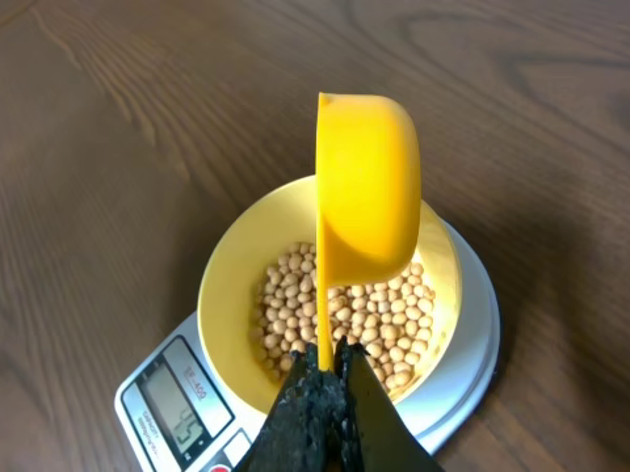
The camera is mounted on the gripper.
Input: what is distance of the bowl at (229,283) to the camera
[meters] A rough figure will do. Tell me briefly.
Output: The depth is 0.21 m.
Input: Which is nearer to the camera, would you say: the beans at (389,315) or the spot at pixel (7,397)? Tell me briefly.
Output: Pretty sure it's the beans at (389,315).
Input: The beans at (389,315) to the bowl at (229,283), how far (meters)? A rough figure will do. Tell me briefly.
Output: Approximately 0.08 m.
